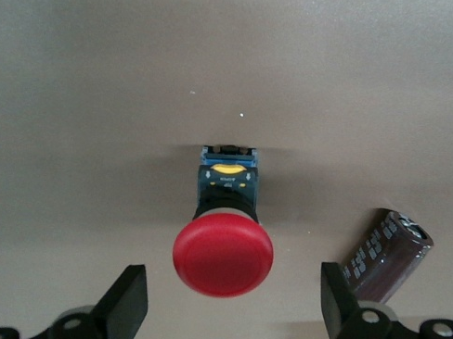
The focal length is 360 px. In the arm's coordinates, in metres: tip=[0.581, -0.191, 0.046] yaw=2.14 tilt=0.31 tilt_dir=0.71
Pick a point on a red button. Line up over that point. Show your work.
Red button: at (223, 253)
Going straight down, the gripper lands at: (235, 206)
Gap right in the picture ≈ -0.003 m
Gap up in the picture ≈ 0.029 m (measured in the arm's xy plane; from this camera angle, the point appears below the landing spot)
Picture right, in the arm's axes = (cos(yaw), sin(yaw)) = (cos(2.14), sin(2.14)) = (-0.539, 0.842)
Picture up, in the arm's axes = (-sin(yaw), cos(yaw)) = (-0.842, -0.539)
Move = gap right × picture right + gap up × picture up = -0.003 × (-0.539, 0.842) + 0.029 × (-0.842, -0.539) = (-0.023, -0.018) m
New position = tip + move = (0.581, -0.191) + (-0.023, -0.018) = (0.558, -0.209) m
Distance to move = √((-0.023)² + (-0.018)²) = 0.029 m
Lined up before moving (within 0.02 m)? 0.029 ≥ 0.02, so no
